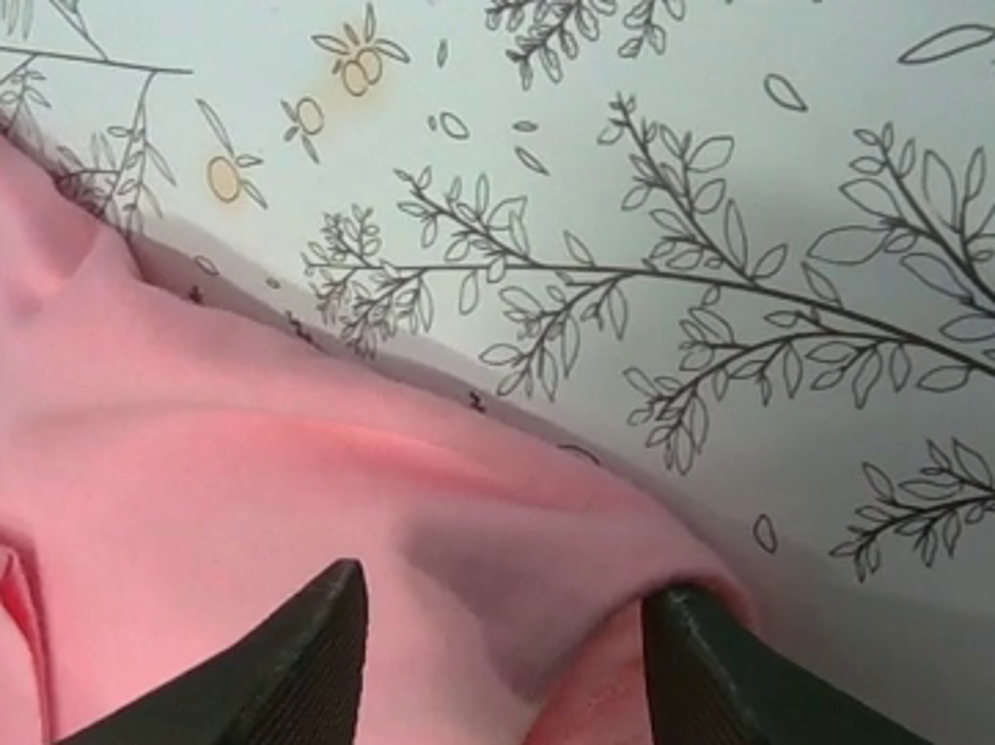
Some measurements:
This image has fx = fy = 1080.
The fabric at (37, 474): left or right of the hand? left
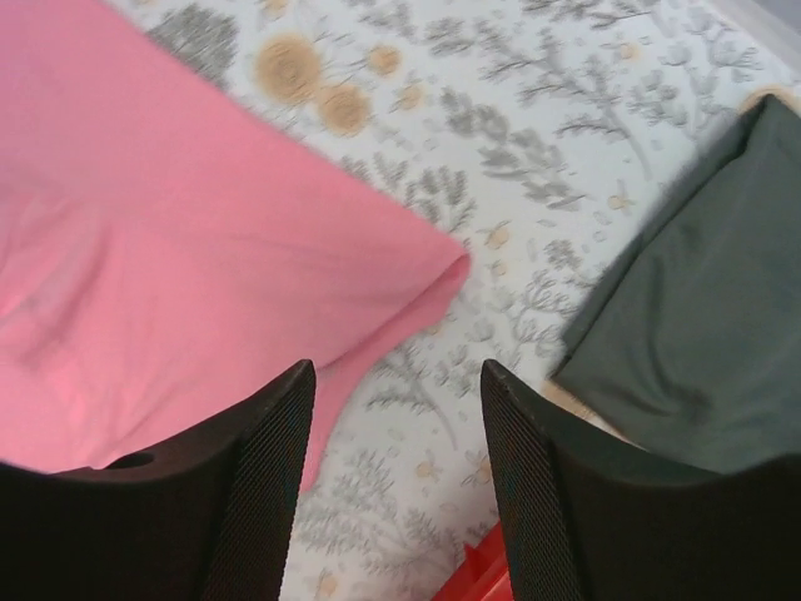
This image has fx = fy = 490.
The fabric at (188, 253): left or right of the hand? left
